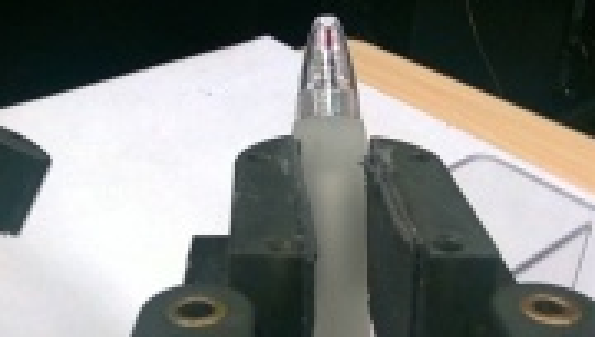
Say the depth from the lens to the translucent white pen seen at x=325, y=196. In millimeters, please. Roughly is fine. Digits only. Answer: 91
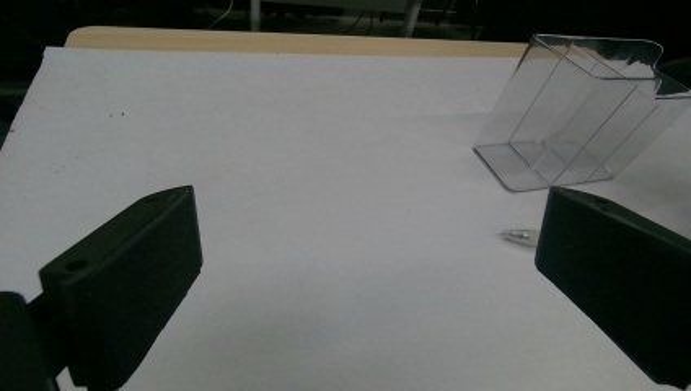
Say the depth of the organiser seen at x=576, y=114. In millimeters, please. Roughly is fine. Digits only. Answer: 231
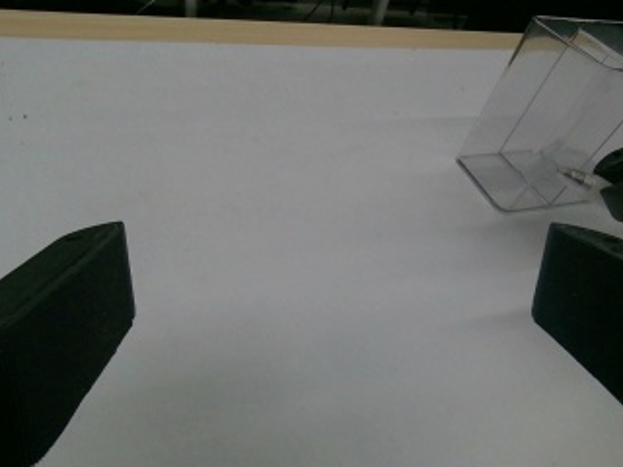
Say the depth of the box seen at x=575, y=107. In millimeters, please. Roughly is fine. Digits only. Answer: 221
